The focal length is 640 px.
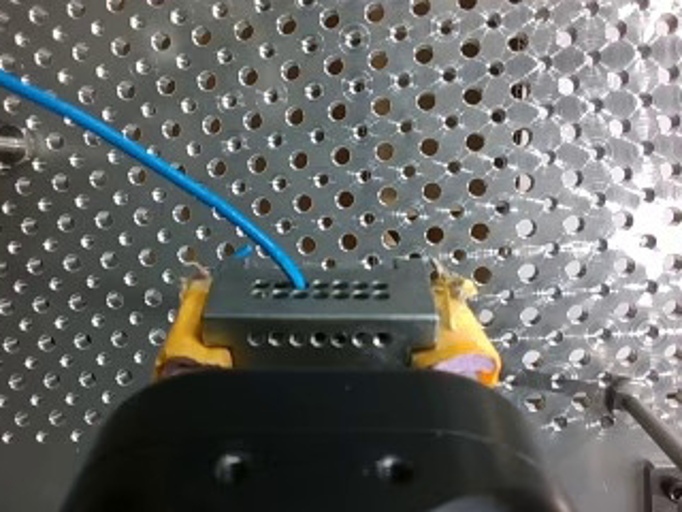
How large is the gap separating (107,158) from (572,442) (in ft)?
0.844

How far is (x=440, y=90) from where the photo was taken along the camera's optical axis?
0.286m

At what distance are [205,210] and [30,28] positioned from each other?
121 mm

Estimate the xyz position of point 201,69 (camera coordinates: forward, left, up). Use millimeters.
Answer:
(298, 65, 87)

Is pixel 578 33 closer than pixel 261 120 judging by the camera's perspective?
Yes

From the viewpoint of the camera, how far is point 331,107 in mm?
294

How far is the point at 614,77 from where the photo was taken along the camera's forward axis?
27.6cm

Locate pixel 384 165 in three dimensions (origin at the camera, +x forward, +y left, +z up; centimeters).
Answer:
(29.3, -2.0, 4.1)

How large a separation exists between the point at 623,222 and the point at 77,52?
0.868ft

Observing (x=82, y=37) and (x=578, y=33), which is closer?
(x=578, y=33)

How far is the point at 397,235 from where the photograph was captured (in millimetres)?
300

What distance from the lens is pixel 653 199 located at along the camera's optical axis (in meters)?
0.281

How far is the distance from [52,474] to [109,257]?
0.400 ft

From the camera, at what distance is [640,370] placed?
29.0 cm

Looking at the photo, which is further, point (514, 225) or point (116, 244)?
point (116, 244)

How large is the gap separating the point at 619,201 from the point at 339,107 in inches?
5.11

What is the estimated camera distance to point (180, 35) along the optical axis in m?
0.297

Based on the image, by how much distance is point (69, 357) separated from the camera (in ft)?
1.073

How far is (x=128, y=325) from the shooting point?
1.043 feet

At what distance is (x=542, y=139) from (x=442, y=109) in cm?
4.5

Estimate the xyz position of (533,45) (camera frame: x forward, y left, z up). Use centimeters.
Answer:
(27.9, -8.3, 9.0)
